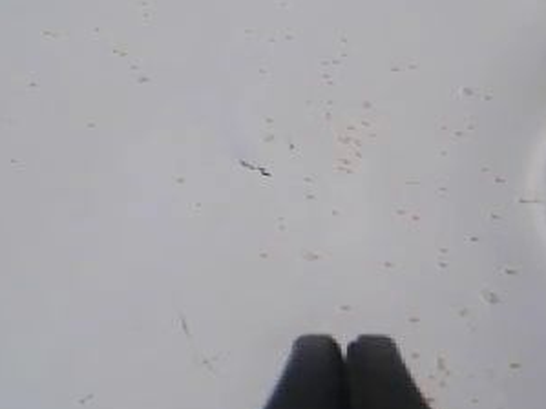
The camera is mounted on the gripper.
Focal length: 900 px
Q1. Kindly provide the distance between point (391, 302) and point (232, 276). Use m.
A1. Best guess: 0.052 meters.

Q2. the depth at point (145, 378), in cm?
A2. Estimated at 27.1 centimeters.

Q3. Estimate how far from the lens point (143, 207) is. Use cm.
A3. It's roughly 31.9 centimeters from the lens.

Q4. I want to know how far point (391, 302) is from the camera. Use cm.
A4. About 28.0 centimeters.

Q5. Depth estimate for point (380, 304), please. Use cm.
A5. Somewhere near 28.0 centimeters.

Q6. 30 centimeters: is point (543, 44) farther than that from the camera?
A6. Yes

